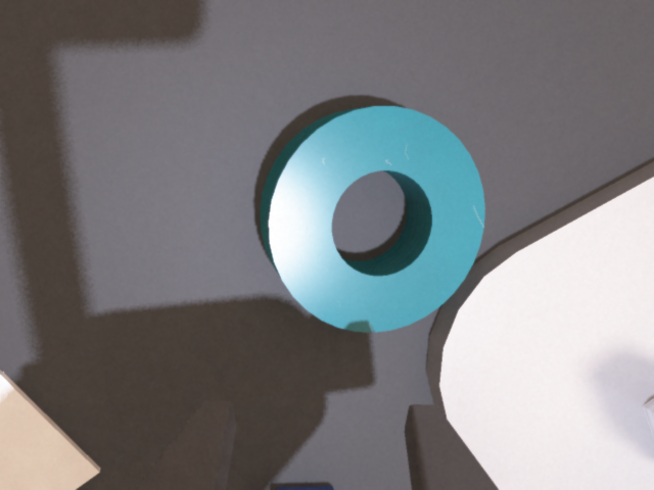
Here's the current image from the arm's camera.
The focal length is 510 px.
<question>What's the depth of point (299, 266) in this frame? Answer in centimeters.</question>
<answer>Roughly 14.7 centimeters.</answer>
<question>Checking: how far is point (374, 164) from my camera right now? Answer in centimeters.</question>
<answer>Roughly 14.6 centimeters.</answer>
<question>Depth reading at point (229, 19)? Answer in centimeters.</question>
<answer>Roughly 14.6 centimeters.</answer>
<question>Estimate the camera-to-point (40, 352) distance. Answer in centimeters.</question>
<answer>Roughly 15.1 centimeters.</answer>
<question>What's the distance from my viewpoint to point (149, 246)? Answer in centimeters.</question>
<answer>Roughly 15.3 centimeters.</answer>
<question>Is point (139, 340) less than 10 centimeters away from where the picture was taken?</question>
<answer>No.</answer>
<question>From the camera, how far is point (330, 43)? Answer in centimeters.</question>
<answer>Roughly 15.4 centimeters.</answer>
